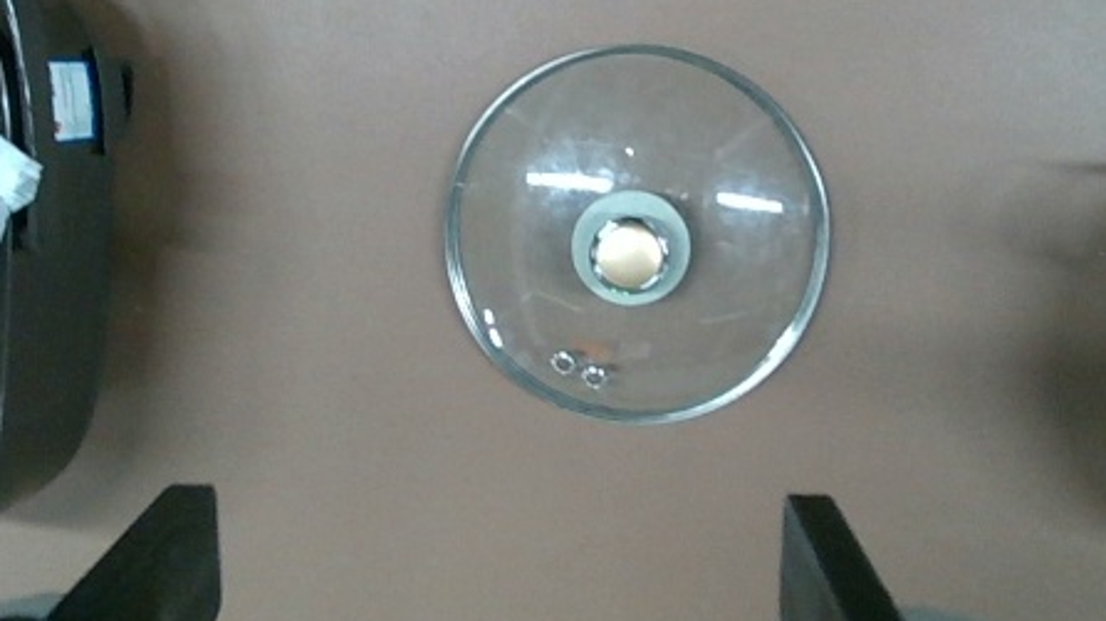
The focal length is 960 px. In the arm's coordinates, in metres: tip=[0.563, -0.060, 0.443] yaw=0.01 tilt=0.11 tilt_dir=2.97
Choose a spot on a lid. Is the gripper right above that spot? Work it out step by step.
Lid: pixel (639, 209)
Going straight down, the gripper lands at: (617, 245)
Gap right in the image ≈ 0.012 m
Gap up in the image ≈ 0.019 m
Image right, in the arm's axes = (cos(yaw), sin(yaw)) = (cos(0.01), sin(0.01)) = (1.000, 0.010)
Image up, in the arm's axes = (-sin(yaw), cos(yaw)) = (-0.010, 1.000)
Move = gap right * image right + gap up * image up = 0.012 * (1.000, 0.010) + 0.019 * (-0.010, 1.000) = (0.012, 0.019) m
New position = tip + move = (0.563, -0.060) + (0.012, 0.019) = (0.575, -0.041) m
Length of the move = sqrt(0.012^2 + 0.019^2) = 0.022 m
Lined up (within 0.02 m)? 0.022 >= 0.02, so no
